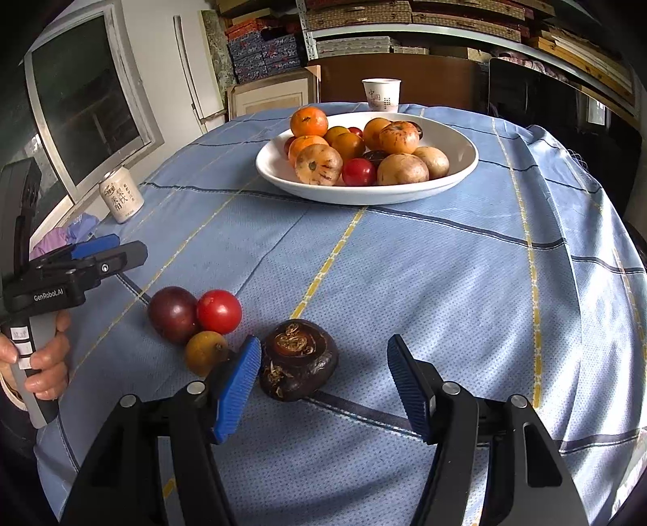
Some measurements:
Q: Distance of the bench located at 445,263 from the lens in centimeters? Answer in a sentence.
A: The distance from the camera to the bench located at 445,263 is 16.7cm.
Q: distance from camera to the plum located at 173,313 in centimeters? Answer in a sentence.
A: Measured from the camera, the plum located at 173,313 is 13.5cm away.
Q: Depth-wise, the tomato located at 219,311 or the dark fruit located at 298,359: which comes first? Answer in a sentence.
A: In the comparison between the tomato located at 219,311 and the dark fruit located at 298,359, the closer to the camera is the dark fruit.
Q: Let me check the distance from the plum located at 173,313 to the bench located at 445,263. (in centimeters) Answer in a sentence.
A: The distance separating the plum located at 173,313 and the bench located at 445,263 is roughly 18.8cm.
Q: What's the length of the vector from the tomato located at 219,311 to the dark fruit located at 298,359 in centimeters? Answer in a sentence.
A: The actual distance between the tomato located at 219,311 and the dark fruit located at 298,359 is close to 5.9cm.
Q: How much farther away does point 145,346 sit than the small yellow fruit located at 205,351 in centimeters? Answer in a sentence.
A: The depth of point 145,346 exceeds that of the small yellow fruit located at 205,351 by 2.9cm.
Q: Distance of point 135,259 from the lens in centimeters? Answer in a sentence.
A: Measured from the camera, point 135,259 is 14.2cm away.
Q: I need to know which of point 199,164 and point 321,205 is farther from the camera. Answer in a sentence.
A: Looking at point 199,164 and point 321,205, the one further back is point 199,164.
